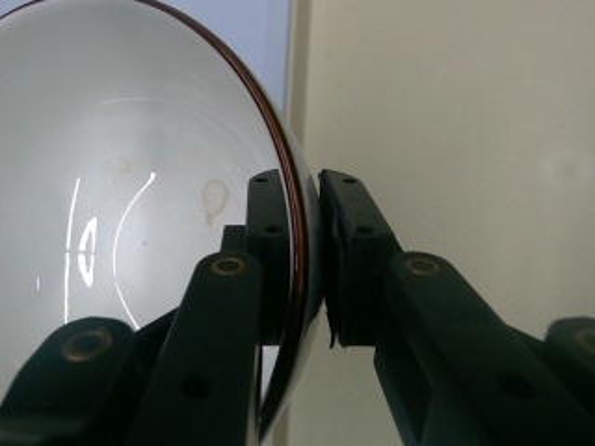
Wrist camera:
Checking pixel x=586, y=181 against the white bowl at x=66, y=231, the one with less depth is the white bowl at x=66, y=231.
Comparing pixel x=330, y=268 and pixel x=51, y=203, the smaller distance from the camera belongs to pixel x=330, y=268.
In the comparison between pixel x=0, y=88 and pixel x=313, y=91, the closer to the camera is pixel x=0, y=88.
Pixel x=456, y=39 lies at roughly 209 mm from the camera.
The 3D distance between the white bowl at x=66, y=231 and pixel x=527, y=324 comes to 214 mm.
